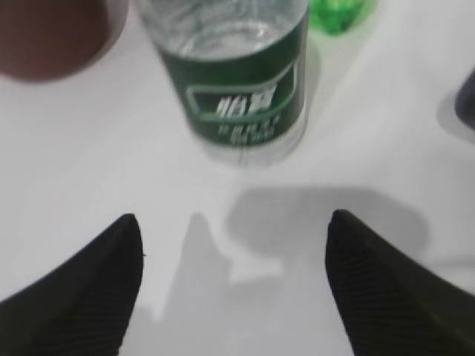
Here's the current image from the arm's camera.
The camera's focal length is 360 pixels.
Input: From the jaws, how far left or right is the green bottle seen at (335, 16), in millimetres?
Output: Right 51 millimetres.
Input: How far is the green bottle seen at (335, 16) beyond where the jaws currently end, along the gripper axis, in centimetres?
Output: 9.2 centimetres.
